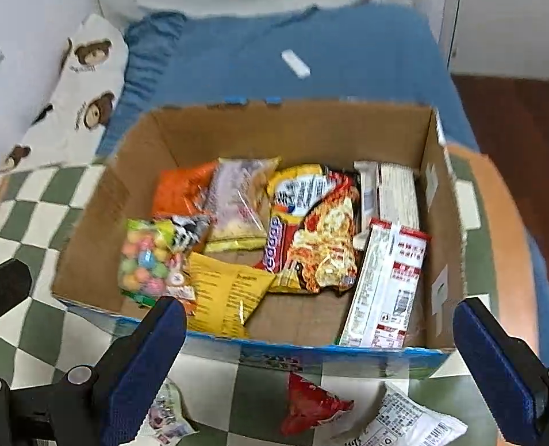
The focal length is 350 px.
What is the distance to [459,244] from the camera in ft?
0.768

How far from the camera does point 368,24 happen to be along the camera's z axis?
46.97 inches

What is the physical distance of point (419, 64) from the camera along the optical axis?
1.028m

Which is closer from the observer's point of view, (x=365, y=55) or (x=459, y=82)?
(x=365, y=55)

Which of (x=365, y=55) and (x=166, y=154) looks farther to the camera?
(x=365, y=55)

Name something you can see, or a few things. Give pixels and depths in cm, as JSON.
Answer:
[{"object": "noodle pack", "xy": [321, 237], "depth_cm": 33.2}, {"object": "small white candy pack", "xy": [166, 415], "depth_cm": 30.3}, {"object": "open cardboard box", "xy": [137, 151], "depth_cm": 39.4}, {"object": "white sachet", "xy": [402, 435], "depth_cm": 24.7}, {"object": "yellow bag", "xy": [229, 289], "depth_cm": 30.6}]

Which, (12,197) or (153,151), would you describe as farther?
(12,197)

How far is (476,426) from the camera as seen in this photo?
0.236 meters

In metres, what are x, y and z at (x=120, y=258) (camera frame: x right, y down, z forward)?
(-0.169, 0.040, 0.364)

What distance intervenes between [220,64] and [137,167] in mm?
936

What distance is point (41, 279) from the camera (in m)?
0.407

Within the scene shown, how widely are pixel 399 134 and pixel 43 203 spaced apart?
52.3 centimetres

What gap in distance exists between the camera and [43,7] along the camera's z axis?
3.318 feet

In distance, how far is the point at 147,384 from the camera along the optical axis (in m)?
0.085

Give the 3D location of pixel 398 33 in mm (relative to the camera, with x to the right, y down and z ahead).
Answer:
(449, -711, 1139)

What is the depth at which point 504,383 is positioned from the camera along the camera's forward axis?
0.070m

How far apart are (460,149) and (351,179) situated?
7.42 inches

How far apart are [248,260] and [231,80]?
2.981 ft
